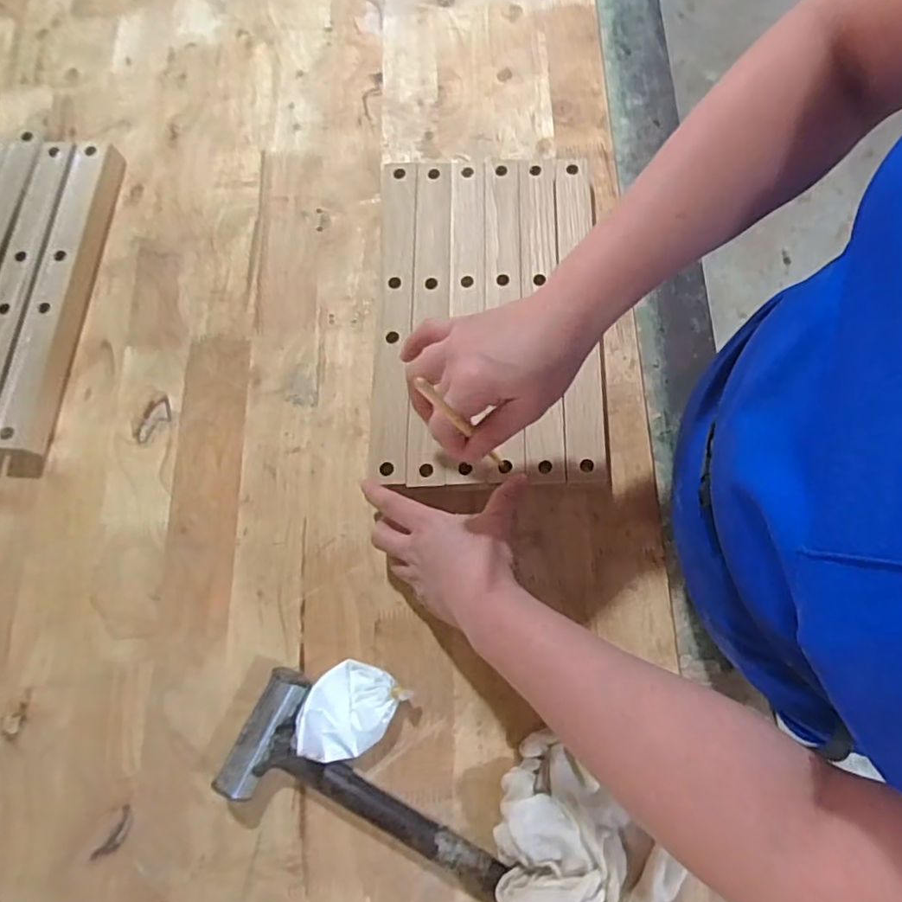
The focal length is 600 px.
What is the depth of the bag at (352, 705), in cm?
43.5
